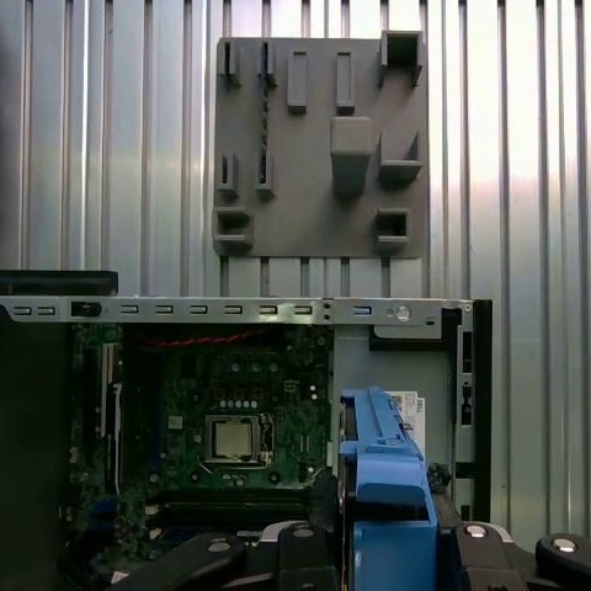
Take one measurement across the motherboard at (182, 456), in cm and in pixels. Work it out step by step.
Actual span ≈ 24.4 cm
Endpoints: (70, 455), (329, 458)
Span in pixels = sqrt((329 - 70)^2 + (458 - 455)^2) = 259 px
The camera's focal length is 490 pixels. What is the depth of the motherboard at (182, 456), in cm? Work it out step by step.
Distance from the camera = focal length * actual span / span in pixels = 490 * 24.4 / 259 = 46.2 cm
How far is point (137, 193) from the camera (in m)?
0.481
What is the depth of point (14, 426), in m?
0.360
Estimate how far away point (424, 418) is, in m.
0.322
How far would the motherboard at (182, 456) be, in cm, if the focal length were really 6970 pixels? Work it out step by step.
Distance from the camera = focal length * actual span / span in pixels = 6970 * 24.4 / 259 = 656.6 cm
